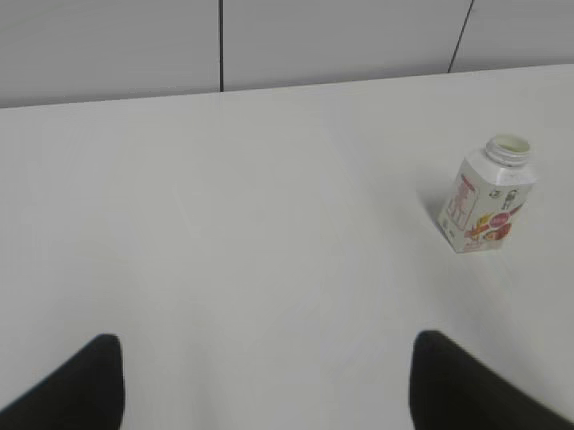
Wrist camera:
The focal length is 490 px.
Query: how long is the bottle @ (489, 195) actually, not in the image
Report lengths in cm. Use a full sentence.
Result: In real life, the bottle @ (489, 195) is about 12.4 cm long.
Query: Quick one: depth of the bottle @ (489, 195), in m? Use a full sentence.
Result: The distance between the lens and the bottle @ (489, 195) is 0.457 m.
